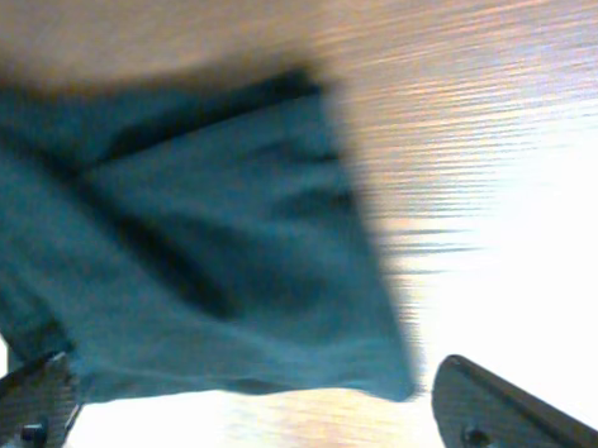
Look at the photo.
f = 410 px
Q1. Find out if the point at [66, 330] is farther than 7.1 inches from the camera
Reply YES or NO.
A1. YES.

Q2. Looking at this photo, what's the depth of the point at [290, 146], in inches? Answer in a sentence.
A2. The point at [290, 146] has a depth from the camera of 7.1 inches.

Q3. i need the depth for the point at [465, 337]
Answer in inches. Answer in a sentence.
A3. Looking through the camera, the point at [465, 337] is about 8.1 inches away.

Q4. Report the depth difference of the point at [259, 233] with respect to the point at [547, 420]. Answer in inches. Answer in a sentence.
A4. From the camera, the point at [259, 233] is more distant than the point at [547, 420] by 5.2 inches.

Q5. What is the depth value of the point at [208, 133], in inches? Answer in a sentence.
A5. Measured from the camera, the point at [208, 133] is 7.3 inches away.

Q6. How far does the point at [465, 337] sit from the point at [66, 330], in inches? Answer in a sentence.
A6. The point at [66, 330] and the point at [465, 337] sit about 8.8 inches from each other.

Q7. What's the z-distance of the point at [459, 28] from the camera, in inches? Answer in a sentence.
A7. The distance between the camera and the point at [459, 28] comes out to 6.1 inches.

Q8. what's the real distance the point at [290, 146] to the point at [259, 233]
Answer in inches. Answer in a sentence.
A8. The point at [290, 146] and the point at [259, 233] sit about 1.8 inches from each other.

